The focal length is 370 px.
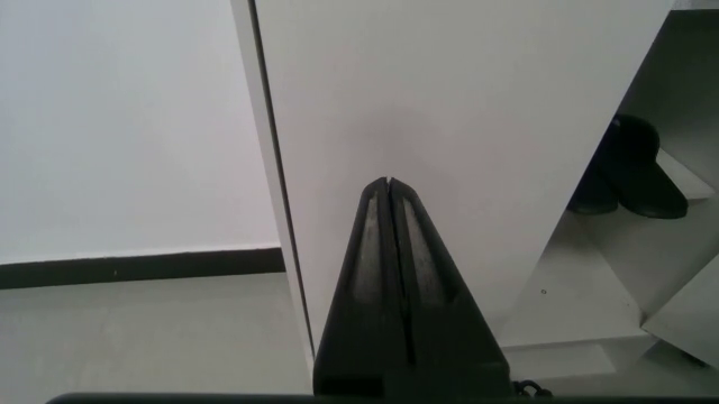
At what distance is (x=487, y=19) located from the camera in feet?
0.692

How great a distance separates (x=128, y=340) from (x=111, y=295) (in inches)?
4.90

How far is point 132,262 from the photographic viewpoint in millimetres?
763

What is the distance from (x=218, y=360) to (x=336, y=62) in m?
0.653

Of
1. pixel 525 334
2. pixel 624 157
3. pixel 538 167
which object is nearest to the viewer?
pixel 538 167

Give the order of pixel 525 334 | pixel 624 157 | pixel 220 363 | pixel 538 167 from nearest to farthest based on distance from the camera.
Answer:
1. pixel 538 167
2. pixel 624 157
3. pixel 525 334
4. pixel 220 363

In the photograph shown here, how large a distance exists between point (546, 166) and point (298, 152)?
7.79 inches

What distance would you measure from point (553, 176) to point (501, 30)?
0.467 feet

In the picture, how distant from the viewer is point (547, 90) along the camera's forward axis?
248mm

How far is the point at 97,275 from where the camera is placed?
0.779 metres

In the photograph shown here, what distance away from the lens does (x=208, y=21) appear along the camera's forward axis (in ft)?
1.569

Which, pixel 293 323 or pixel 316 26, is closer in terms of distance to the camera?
pixel 316 26

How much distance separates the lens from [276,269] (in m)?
0.814

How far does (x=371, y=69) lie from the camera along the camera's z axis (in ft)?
0.726

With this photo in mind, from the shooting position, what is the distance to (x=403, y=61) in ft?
0.725

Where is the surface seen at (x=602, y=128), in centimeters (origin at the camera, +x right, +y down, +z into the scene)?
(18.4, -6.0, 27.8)

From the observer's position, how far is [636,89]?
58.5 centimetres

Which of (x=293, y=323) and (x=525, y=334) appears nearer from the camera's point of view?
(x=525, y=334)

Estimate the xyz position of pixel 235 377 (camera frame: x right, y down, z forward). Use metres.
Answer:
(-0.226, 0.310, 0.669)

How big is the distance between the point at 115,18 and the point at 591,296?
2.684 feet

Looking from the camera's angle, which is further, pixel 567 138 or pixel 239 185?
pixel 239 185

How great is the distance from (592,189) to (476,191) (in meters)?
0.227

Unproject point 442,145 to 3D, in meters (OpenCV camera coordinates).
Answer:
(0.060, -0.045, 0.268)
